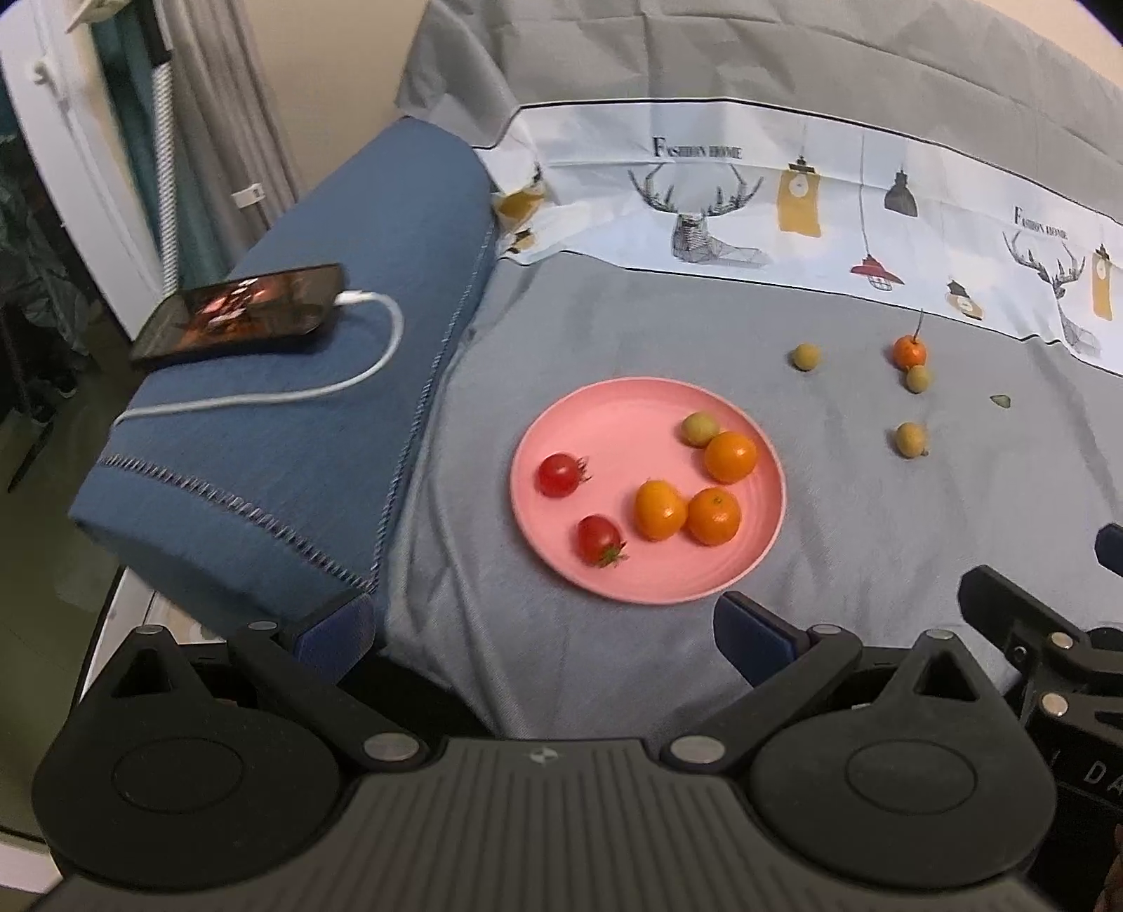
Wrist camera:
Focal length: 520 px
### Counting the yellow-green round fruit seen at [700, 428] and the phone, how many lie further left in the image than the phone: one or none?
none

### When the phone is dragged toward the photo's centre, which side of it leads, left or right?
right

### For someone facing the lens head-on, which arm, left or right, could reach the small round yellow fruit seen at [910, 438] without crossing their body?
left

